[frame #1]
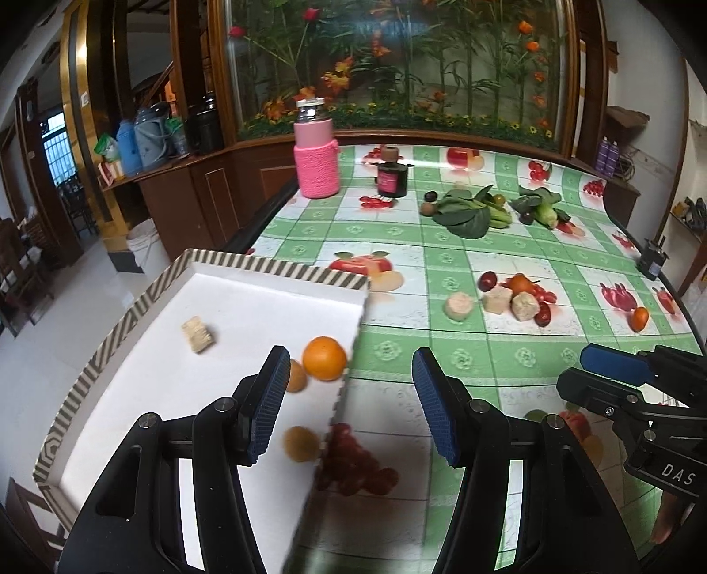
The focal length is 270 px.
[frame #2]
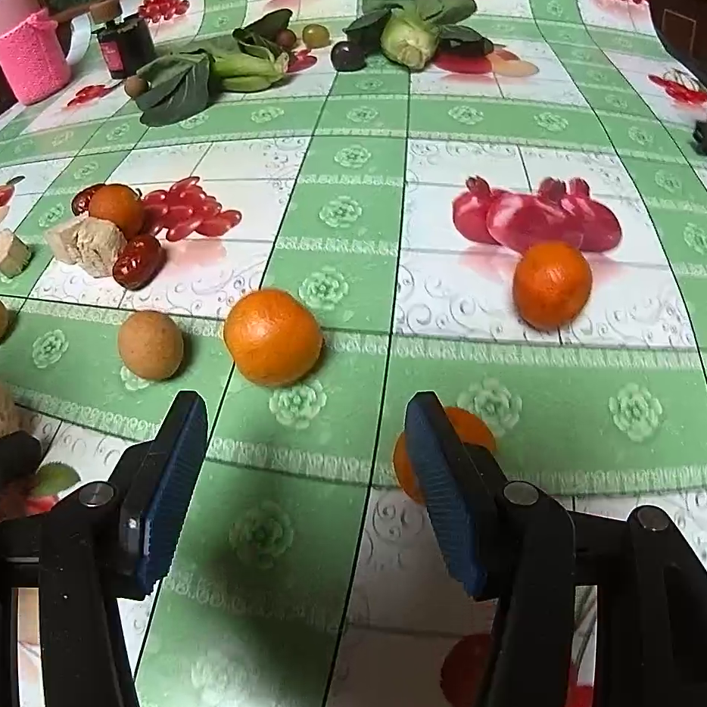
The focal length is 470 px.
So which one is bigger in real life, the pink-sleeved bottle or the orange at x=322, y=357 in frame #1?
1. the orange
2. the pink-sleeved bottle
2.
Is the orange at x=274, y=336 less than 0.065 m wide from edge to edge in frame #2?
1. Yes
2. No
1.
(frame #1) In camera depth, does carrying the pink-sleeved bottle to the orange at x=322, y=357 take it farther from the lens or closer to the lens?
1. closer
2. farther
1.
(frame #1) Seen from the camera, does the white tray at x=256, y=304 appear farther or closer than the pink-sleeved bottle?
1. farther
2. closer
2.
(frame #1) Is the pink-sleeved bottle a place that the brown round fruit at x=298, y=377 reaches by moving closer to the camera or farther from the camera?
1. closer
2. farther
2.
